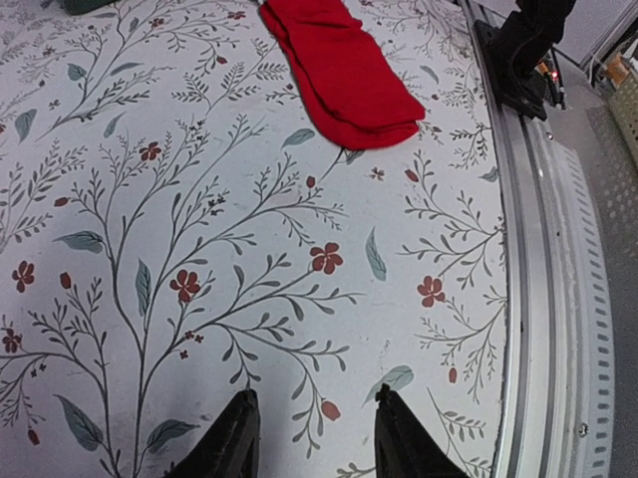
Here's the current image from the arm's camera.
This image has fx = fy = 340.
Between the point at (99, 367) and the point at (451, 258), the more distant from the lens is the point at (451, 258).
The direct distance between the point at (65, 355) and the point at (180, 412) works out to 64 mm.
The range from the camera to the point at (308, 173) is 200 mm.
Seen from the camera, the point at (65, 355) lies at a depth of 126 mm.
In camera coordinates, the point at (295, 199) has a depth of 190 mm.
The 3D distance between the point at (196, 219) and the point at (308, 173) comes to 71 mm.
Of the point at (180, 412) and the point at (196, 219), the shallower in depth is the point at (180, 412).
